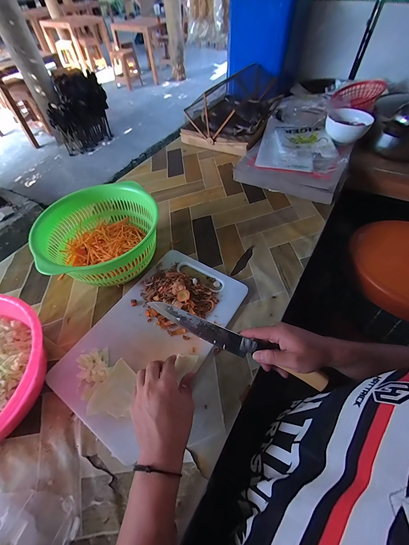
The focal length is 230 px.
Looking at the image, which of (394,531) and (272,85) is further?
(272,85)

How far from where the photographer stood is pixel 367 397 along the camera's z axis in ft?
0.748

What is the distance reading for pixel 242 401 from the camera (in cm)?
33.9

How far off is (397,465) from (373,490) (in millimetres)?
25

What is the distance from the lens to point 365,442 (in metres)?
0.192

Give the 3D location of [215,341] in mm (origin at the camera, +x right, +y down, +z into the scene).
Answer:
(18, 107, 354)

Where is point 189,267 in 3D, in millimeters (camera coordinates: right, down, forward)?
(-33, -10, 491)

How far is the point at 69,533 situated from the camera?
10.16 inches

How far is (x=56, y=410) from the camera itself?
34.1 centimetres

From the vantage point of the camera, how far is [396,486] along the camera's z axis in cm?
15.1

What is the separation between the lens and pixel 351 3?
78.1 centimetres

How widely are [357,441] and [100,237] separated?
496 mm

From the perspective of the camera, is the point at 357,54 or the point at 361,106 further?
the point at 357,54

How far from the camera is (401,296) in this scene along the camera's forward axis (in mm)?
520

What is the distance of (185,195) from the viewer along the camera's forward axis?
647mm

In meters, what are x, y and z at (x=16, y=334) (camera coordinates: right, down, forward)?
(-0.307, 0.102, 0.373)

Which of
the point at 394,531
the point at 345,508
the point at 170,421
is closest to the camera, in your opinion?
the point at 394,531

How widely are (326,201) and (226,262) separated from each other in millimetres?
325

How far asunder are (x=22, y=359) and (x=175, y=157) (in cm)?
69.7

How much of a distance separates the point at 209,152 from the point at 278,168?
0.272m

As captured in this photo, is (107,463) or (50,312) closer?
(107,463)

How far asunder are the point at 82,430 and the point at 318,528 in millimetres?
305

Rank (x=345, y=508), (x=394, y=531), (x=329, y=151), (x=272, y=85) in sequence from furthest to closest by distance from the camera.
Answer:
(x=272, y=85), (x=329, y=151), (x=345, y=508), (x=394, y=531)
